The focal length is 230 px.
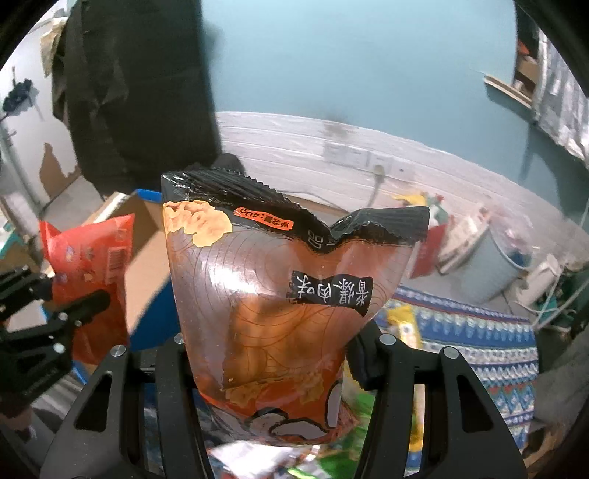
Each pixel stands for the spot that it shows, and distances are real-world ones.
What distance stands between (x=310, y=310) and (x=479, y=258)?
87.9 cm

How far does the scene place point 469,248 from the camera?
62.1 cm

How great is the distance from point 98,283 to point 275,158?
88.6 centimetres

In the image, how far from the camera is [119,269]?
14.2 cm

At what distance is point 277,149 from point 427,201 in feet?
2.010

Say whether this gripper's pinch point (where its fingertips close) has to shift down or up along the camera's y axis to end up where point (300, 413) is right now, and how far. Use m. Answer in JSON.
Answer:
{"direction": "down", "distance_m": 0.025}

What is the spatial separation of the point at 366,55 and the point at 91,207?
1.815 meters

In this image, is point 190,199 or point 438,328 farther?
point 438,328

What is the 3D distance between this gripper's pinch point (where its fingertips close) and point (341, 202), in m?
0.860

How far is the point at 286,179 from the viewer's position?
0.981 m

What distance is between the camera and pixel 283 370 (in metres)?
0.060

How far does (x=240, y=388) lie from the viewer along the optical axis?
0.187 feet

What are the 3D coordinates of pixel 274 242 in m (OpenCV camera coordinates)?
(-0.003, 0.001, 0.064)

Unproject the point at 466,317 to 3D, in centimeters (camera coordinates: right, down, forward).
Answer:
(29.6, 12.9, 26.5)

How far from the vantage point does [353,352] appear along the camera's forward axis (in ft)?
0.254

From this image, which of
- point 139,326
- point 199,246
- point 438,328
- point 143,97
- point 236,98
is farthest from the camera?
point 236,98

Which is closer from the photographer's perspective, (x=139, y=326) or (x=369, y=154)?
(x=139, y=326)

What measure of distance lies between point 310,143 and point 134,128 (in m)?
0.640

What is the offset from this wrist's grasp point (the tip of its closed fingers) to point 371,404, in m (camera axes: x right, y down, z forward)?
(0.090, 0.138, 0.050)

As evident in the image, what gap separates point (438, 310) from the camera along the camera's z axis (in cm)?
28.5

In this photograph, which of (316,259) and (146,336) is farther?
(146,336)

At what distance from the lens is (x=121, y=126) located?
51.5 cm

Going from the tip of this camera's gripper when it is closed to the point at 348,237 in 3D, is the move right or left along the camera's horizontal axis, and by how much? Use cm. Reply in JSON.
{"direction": "right", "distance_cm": 2.0}

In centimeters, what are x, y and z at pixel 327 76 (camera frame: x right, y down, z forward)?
(13.9, -52.4, 59.4)

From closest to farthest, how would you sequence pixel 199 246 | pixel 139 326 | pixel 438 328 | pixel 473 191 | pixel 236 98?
pixel 199 246
pixel 139 326
pixel 438 328
pixel 473 191
pixel 236 98

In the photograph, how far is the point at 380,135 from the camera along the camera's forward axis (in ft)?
2.168

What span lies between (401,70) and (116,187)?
41.66 inches
